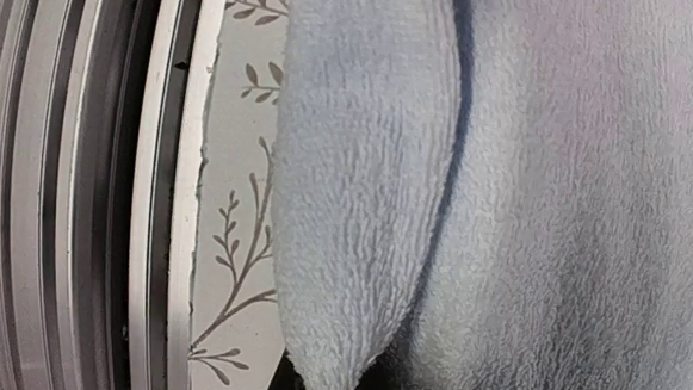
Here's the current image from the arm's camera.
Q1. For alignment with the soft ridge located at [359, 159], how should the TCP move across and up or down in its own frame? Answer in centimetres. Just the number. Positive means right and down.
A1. (0.6, -4.7)

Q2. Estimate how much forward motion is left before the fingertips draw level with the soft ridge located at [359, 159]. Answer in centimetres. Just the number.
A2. 1.6

